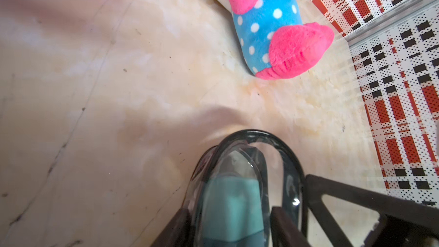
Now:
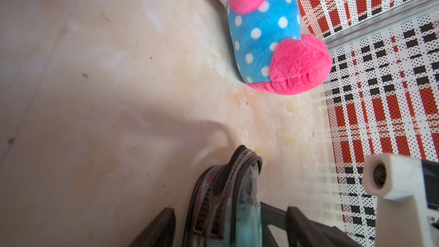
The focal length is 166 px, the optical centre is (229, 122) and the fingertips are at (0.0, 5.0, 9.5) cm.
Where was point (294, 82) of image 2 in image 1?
[291, 63]
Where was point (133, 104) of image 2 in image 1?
[157, 90]
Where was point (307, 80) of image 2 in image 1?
[302, 58]
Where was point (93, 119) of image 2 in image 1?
[130, 99]
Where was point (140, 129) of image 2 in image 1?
[162, 109]
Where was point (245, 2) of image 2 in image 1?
[241, 3]
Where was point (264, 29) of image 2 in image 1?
[261, 22]
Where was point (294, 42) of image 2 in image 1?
[287, 27]
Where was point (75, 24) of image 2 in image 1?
[119, 38]
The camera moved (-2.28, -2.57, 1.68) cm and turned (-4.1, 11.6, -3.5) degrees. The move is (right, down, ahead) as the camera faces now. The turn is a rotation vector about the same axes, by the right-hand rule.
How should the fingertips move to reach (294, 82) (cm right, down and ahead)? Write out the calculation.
Match in image 1: (291, 63)
Lens distortion: small
With the camera's turn undone = (291, 63) rotated by (4.1, -11.6, 3.5) degrees = (260, 56)
Disparity in x = 260 - 294 = -34 px
Pixels from centre = 260 - 229 = 31 px
Depth = (focal length * move right - pixels from centre * move ahead) / disparity = (166 * (-2.28) - 31 * 1.68) / (-34) = (-378.48 - 52.08) / (-34) = -430.56 / (-34) = 12.7 cm
Right of the camera = (x - centre x) * depth / focal length = (294 - 229) * 12.7 / 166 = 5.0 cm
Down from the camera = (y - centre y) * depth / focal length = (82 - 122) * 12.7 / 166 = -3.1 cm
From the fingertips = (right, down, depth) - fingertips = (5.0, -3.1, 12.7) - (0.0, 5.0, 9.5) = (5.0, -8.1, 3.2) cm
Is that point where the fingertips would close? no
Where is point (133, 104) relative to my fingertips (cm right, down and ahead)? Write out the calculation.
Match in image 1: (157, 90)
Lens distortion: small
With the camera's turn undone = (157, 90) rotated by (4.1, -11.6, 3.5) degrees = (114, 67)
Disparity in y = 67 - 104 = -37 px
Pixels from centre = 67 - 122 = -55 px
Depth = (focal length * move down - pixels from centre * move ahead) / disparity = (166 * (-2.57) - (-55) * 1.68) / (-37) = (-426.62 - (-92.4)) / (-37) = -334.22 / (-37) = 9.0 cm
Right of the camera = (x - centre x) * depth / focal length = (133 - 229) * 9.0 / 166 = -5.2 cm
Down from the camera = (y - centre y) * depth / focal length = (104 - 122) * 9.0 / 166 = -1.0 cm
From the fingertips = (right, down, depth) - fingertips = (-5.2, -1.0, 9.0) - (0.0, 5.0, 9.5) = (-5.2, -6.0, -0.5) cm
Is that point where the fingertips would close? no
